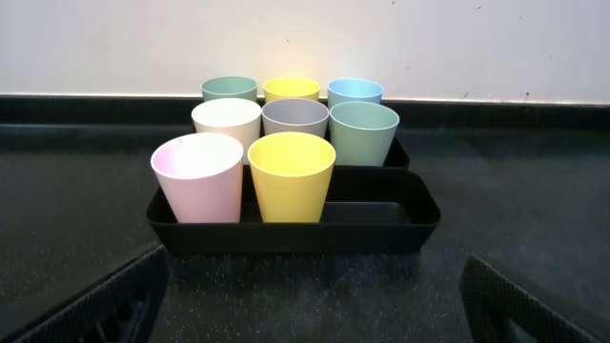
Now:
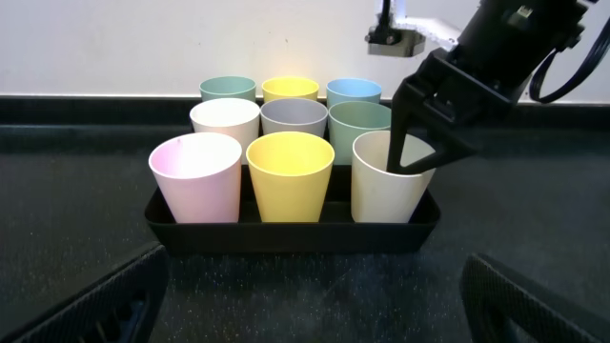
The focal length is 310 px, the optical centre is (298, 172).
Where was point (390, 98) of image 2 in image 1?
[391, 99]
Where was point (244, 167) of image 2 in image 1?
[245, 167]
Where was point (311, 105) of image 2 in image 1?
[312, 105]
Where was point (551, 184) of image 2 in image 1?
[551, 185]
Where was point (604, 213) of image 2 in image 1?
[604, 214]
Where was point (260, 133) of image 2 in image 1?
[261, 134]
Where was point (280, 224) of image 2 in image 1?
[281, 224]
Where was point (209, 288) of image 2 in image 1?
[210, 287]
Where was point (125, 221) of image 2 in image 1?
[127, 221]
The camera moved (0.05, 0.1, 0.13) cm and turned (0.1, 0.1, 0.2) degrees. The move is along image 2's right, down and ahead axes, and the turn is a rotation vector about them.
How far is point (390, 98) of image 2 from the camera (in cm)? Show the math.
Same point in image 1: (391, 99)
Lens distortion: small
Corrected for the turn = (391, 99) rotated by (-0.1, -0.1, -0.2) degrees = (390, 99)
Parallax in y = 99 - 98 = 1 px, too small to triangulate
Estimated depth ≈ 47.9 cm
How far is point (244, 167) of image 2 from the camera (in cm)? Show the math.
Same point in image 1: (245, 167)
Lens distortion: small
Corrected for the turn = (245, 167) rotated by (-0.1, -0.1, -0.2) degrees = (244, 168)
Parallax in y = 168 - 167 = 1 px, too small to triangulate
Estimated depth ≈ 31.6 cm
